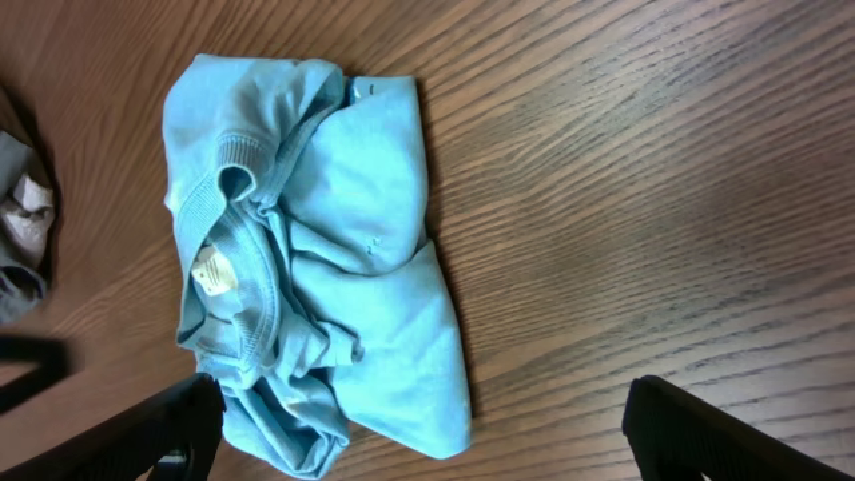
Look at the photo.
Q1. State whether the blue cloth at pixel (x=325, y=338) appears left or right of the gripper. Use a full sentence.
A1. The lateral correction needed for the blue cloth at pixel (x=325, y=338) is to the left.

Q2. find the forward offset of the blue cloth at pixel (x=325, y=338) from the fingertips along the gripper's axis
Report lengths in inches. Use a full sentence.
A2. Along the tool axis, the blue cloth at pixel (x=325, y=338) sits beyond the tool tip by 4.5 inches.

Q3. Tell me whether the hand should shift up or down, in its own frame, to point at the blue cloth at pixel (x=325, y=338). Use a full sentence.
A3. For pointing at the blue cloth at pixel (x=325, y=338), the required vertical shift in the gripper's frame is down.

